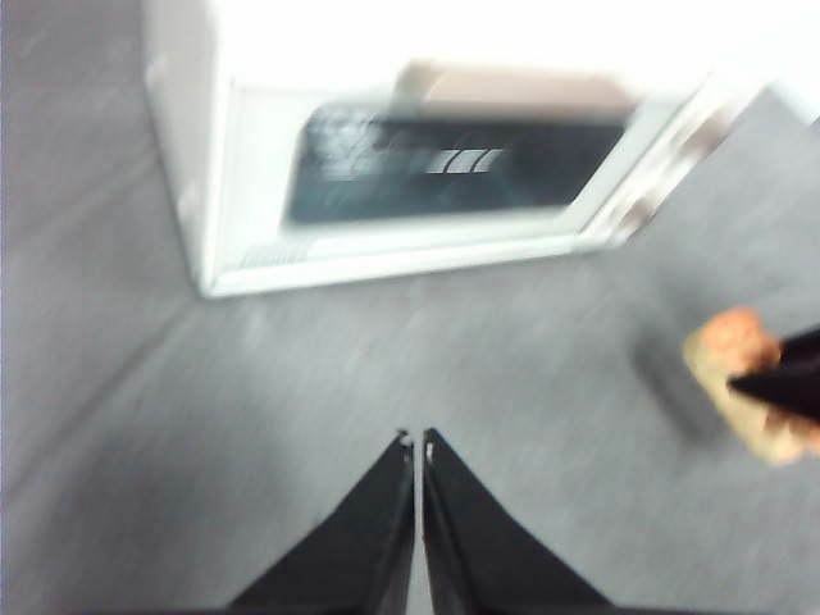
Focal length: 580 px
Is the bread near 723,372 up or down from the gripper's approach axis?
down
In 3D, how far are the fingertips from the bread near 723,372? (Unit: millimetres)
323
